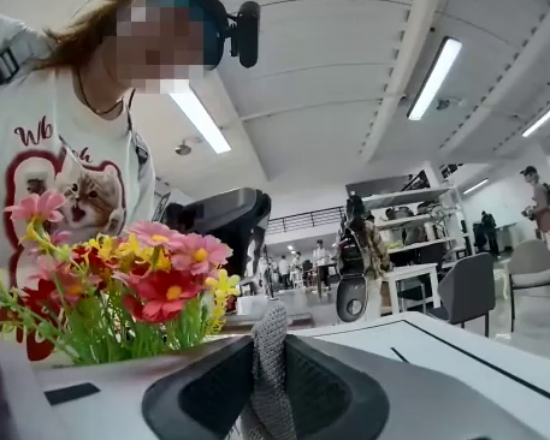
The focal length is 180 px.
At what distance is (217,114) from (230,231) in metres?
2.465

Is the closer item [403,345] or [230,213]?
[230,213]

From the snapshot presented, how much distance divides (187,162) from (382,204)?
11.433 ft

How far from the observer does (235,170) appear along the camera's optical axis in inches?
134.64

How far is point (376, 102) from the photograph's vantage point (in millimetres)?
2226

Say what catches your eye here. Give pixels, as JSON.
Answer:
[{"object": "grey cloth", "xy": [268, 399]}]

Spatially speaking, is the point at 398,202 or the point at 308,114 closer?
the point at 308,114

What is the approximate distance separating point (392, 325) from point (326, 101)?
2.644 metres

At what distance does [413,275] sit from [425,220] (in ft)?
5.832

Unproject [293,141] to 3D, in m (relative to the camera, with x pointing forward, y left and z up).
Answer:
(2.916, -0.295, 1.296)

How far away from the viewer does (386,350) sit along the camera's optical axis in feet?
0.705

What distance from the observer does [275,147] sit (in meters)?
2.985

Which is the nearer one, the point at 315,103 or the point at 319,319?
the point at 315,103

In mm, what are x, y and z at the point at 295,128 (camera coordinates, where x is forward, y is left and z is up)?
(2632, -306, 1385)

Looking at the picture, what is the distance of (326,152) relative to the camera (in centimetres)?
331.0

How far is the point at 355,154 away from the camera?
3431mm

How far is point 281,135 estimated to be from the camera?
107.71 inches

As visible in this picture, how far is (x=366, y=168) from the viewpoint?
3.891 m
